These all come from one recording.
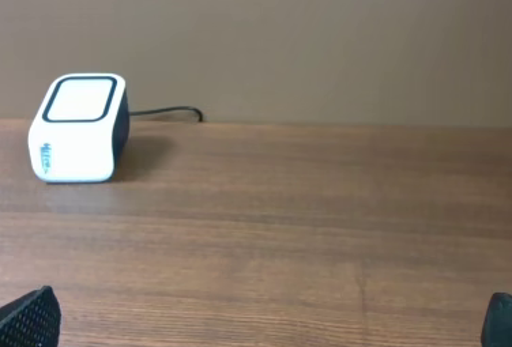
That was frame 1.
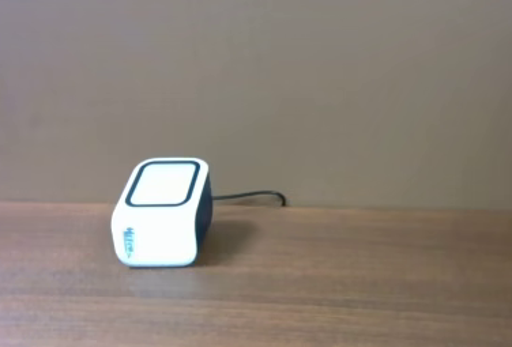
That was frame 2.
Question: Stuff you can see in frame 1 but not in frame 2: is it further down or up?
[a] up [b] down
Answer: [b]

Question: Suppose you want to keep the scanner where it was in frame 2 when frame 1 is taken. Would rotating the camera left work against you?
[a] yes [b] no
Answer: [b]

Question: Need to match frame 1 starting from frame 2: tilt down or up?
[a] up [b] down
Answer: [b]

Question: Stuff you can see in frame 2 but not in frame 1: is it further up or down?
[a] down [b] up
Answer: [b]

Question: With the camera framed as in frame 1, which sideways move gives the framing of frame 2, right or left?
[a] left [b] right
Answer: [a]

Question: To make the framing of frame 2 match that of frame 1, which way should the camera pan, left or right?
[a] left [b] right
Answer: [b]

